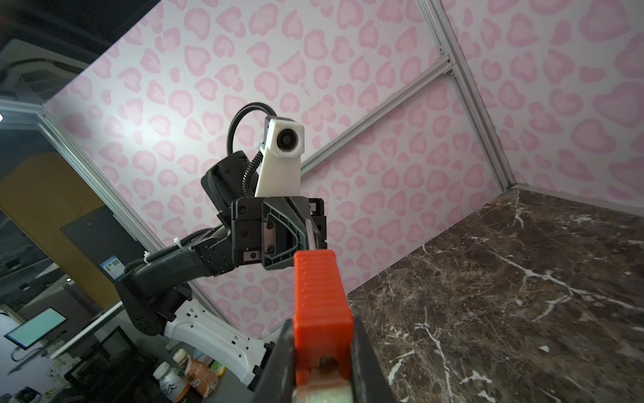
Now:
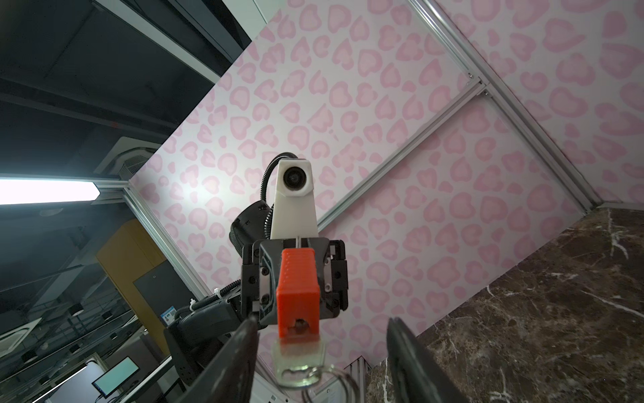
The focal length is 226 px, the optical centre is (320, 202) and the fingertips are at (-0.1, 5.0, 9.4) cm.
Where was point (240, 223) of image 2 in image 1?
[220, 171]
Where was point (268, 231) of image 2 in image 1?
[248, 185]
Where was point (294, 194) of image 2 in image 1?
[286, 155]
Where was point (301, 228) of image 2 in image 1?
[285, 187]
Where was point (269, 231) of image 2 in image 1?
[250, 185]
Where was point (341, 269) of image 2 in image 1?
[321, 223]
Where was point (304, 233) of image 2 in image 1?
[287, 192]
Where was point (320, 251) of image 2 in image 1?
[303, 209]
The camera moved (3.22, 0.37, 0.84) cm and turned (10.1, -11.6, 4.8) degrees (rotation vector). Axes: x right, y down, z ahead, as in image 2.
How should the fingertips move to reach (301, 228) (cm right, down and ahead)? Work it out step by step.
Same point in image 1: (285, 187)
Lens distortion: small
Without the rotation = (285, 187) rotated by (-10.1, 11.6, -4.8) degrees = (332, 228)
Shift in x = 332 - 301 = 31 px
Pixels from centre = 332 - 320 = 12 px
Depth = (focal length * move right - pixels from centre * move ahead) / shift = (226 * 3.22 - 12 * 0.84) / 31 = (727.72 - 10.08) / 31 = 717.64 / 31 = 23.1 cm
Right of the camera ≈ -1.9 cm
Down from the camera ≈ 2.5 cm
From the fingertips = (right, down, depth) - fingertips = (-1.9, 2.5, 23.1) - (-0.1, 5.0, 9.4) = (-1.8, -2.5, 13.7) cm
If I closed now, would that point be between the fingertips? no
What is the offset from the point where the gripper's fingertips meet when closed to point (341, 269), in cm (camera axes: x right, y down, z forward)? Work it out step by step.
Same point in image 1: (321, 223)
Lens distortion: small
Without the rotation = (321, 223) rotated by (-10.1, 11.6, -4.8) degrees = (372, 263)
Shift in x = 372 - 341 = 31 px
Pixels from centre = 372 - 320 = 52 px
Depth = (focal length * move right - pixels from centre * move ahead) / shift = (226 * 3.22 - 52 * 0.84) / 31 = (727.72 - 43.68) / 31 = 684.04 / 31 = 22.1 cm
Right of the camera ≈ 2.1 cm
Down from the camera ≈ 6.2 cm
From the fingertips = (right, down, depth) - fingertips = (2.1, 6.2, 22.1) - (-0.1, 5.0, 9.4) = (2.2, 1.2, 12.7) cm
If I closed now, would that point be between the fingertips? no
